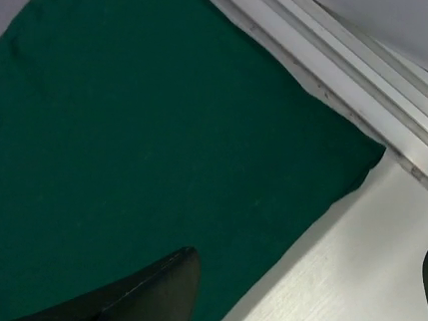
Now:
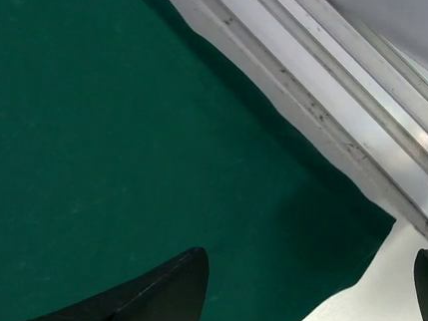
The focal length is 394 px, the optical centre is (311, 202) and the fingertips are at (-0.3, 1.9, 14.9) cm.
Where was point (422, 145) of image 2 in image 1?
[406, 110]
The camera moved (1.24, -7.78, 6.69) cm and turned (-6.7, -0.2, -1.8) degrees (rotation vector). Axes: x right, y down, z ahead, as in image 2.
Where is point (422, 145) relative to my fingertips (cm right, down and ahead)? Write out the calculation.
In image 1: (406, 110)
Lens distortion: small
With the camera's turn undone = (406, 110) rotated by (6.7, 0.2, 1.8) degrees = (414, 63)
Shift in y = 63 − 145 = -82 px
Pixels from centre = 63 − 202 = -139 px
Depth = (focal length × move down − pixels from centre × move ahead) / shift = (394 × (-7.78) − (-139) × 6.69) / (-82) = (-3065.32 − (-929.91)) / (-82) = -2135.41 / (-82) = 26.0 cm
Right of the camera = (x − centre x) × depth / focal length = (422 − 311) × 26.0 / 394 = 7.3 cm
Down from the camera = (y − centre y) × depth / focal length = (145 − 202) × 26.0 / 394 = -3.8 cm
From the fingertips = (right, down, depth) − fingertips = (7.3, -3.8, 26.0) − (-0.3, 1.9, 14.9) = (7.6, -5.7, 11.1) cm
Between the fingers? no
